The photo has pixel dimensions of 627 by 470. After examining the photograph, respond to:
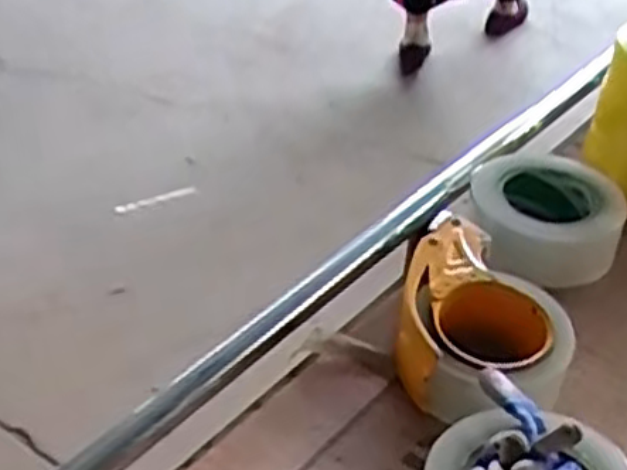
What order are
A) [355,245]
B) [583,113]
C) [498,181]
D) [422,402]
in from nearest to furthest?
1. [422,402]
2. [355,245]
3. [498,181]
4. [583,113]

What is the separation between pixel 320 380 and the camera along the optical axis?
0.66 metres

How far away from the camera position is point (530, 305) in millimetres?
648

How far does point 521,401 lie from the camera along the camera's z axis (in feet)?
1.86

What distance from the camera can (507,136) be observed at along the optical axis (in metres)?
0.88

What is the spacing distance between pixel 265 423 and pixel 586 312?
0.25 meters

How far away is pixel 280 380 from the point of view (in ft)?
2.21

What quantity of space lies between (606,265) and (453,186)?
0.14 meters

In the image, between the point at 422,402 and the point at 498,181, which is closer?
the point at 422,402

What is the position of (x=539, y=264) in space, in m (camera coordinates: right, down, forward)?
(0.174, 0.022, 0.726)

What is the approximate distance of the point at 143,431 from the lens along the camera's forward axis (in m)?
0.56

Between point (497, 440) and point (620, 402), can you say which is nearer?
point (497, 440)

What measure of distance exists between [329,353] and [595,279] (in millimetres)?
235

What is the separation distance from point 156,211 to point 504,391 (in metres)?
1.83

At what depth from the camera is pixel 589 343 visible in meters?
0.67

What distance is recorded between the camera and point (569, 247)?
0.73 meters

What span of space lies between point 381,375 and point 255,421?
93 mm

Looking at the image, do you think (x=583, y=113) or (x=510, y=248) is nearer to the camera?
(x=510, y=248)

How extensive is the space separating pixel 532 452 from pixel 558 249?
0.24 meters

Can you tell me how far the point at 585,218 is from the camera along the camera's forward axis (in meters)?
0.76

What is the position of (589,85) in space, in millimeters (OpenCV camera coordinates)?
(284, -154, 968)

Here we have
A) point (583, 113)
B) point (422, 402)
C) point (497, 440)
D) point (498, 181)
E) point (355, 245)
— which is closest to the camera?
point (497, 440)

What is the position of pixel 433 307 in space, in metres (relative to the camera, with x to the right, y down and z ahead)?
(0.082, 0.049, 0.644)
